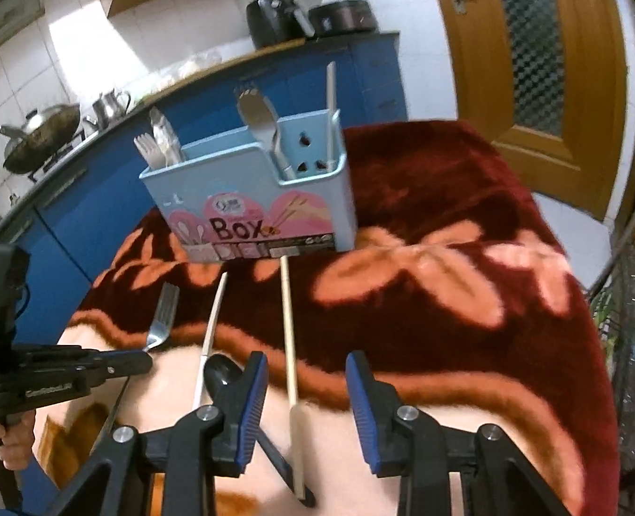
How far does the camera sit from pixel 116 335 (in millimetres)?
244

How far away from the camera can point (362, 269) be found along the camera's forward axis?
0.730 feet

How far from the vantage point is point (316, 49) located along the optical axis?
2.860 feet

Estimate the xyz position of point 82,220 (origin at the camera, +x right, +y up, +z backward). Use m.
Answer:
(-0.594, 0.113, -0.554)

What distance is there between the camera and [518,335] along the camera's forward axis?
0.477ft

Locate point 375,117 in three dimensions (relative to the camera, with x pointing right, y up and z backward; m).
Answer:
(0.275, 0.670, -1.236)

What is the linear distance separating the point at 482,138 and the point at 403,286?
30.6 cm

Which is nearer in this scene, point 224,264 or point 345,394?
point 345,394

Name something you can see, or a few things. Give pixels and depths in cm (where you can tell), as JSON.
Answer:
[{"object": "red floral blanket", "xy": [445, 288], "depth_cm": 18.7}, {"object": "wooden door", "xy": [540, 62]}, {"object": "fork", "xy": [161, 319], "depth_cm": 22.9}, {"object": "box", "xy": [256, 193], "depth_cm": 22.3}, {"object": "black spoon", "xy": [222, 375], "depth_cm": 17.0}]

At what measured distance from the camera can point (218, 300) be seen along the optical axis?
0.763 ft

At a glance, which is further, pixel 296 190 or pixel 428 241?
pixel 428 241

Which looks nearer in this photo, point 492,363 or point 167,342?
point 492,363

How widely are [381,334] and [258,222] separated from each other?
0.14 m

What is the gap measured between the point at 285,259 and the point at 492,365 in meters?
0.18

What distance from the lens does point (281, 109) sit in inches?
34.80

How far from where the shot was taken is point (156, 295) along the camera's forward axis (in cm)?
27.1

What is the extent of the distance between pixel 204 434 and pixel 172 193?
229mm

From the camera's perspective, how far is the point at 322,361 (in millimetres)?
172
